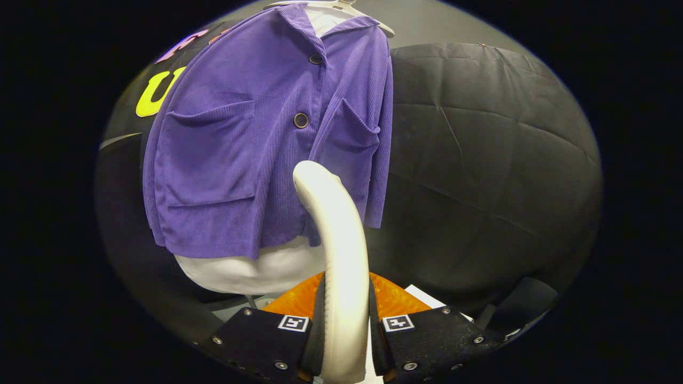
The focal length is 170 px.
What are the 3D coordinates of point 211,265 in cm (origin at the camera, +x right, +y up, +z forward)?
(-19.2, -10.9, 17.7)

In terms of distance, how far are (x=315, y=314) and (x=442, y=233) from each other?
63.3 cm

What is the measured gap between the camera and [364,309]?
0.301 ft

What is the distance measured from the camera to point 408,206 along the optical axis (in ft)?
2.253

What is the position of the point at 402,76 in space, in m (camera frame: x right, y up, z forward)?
(0.289, 0.713, 0.641)

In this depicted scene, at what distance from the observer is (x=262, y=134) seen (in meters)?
0.179

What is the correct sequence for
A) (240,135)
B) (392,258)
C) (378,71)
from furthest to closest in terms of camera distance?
(392,258)
(378,71)
(240,135)

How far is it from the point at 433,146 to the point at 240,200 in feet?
2.158

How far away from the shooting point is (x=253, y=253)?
0.647 ft

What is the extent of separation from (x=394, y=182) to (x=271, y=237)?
61.9 centimetres

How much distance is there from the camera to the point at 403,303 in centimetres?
8.6

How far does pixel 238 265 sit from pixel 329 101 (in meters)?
0.295

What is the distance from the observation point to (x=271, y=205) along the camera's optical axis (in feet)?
0.681

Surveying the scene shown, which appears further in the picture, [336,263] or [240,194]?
[240,194]

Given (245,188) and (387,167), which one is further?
(387,167)

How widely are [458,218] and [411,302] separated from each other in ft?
1.871

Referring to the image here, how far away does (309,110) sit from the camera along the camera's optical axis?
194 mm

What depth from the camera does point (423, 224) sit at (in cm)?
63.8

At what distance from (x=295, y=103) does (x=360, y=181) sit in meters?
0.169

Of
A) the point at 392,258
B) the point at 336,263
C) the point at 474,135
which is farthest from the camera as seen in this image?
the point at 392,258

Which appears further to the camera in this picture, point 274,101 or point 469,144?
point 469,144

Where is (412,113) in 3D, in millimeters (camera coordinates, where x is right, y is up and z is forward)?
(292, 425, 638)

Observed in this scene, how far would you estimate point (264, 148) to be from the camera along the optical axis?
0.599ft
